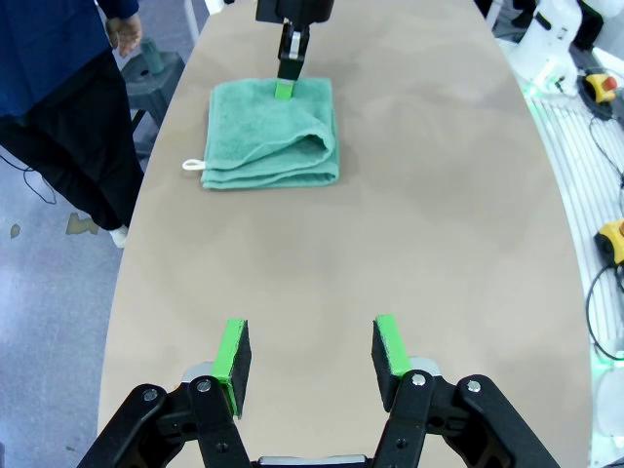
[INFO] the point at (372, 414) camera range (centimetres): 32.8
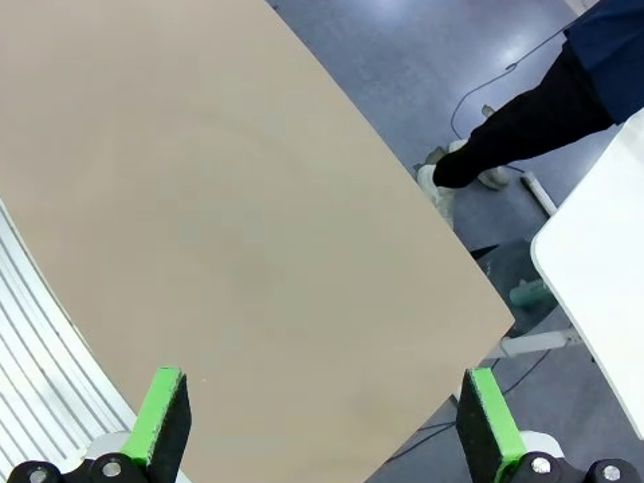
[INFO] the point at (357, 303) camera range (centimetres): 75.8
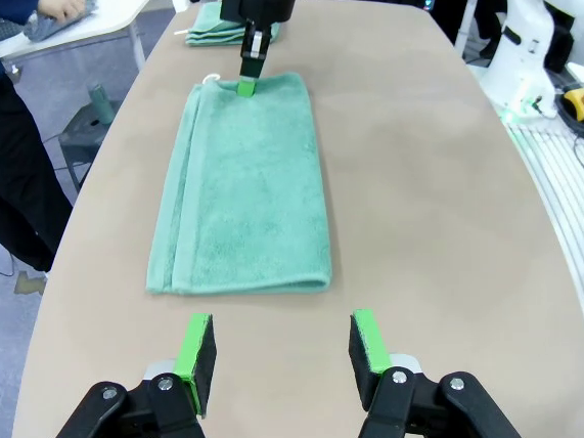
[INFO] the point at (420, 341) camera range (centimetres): 31.2
